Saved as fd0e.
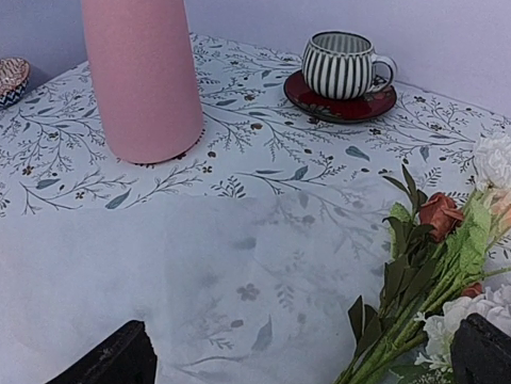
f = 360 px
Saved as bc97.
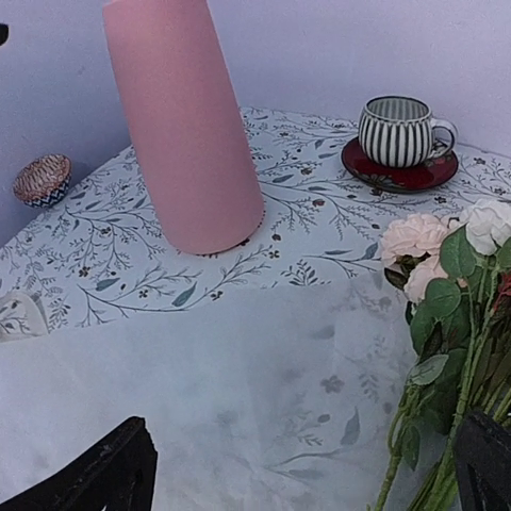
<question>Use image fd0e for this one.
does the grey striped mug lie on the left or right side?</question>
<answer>right</answer>
